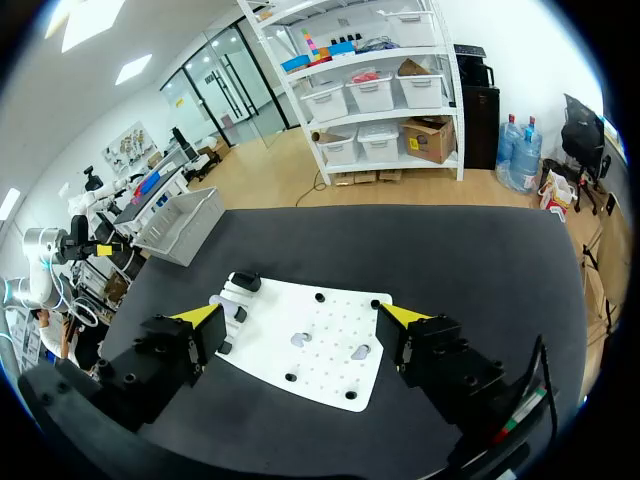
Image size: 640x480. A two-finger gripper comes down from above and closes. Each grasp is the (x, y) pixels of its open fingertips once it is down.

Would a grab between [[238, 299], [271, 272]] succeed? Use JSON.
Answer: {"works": true}

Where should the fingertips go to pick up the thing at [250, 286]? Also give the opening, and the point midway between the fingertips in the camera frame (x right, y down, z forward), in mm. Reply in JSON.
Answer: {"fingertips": [[250, 268], [250, 303]], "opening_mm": 75, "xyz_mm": [-98, 89, 348]}

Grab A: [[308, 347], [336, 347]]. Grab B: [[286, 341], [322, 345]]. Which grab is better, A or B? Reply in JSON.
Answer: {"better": "B", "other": "finger_hits_object"}

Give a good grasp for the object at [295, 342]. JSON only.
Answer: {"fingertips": [[302, 359], [304, 324]]}

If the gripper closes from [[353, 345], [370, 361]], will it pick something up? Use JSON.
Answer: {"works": true}

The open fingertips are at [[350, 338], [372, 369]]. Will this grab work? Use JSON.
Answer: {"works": true}

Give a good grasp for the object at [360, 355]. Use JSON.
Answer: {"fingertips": [[353, 343], [369, 364]]}

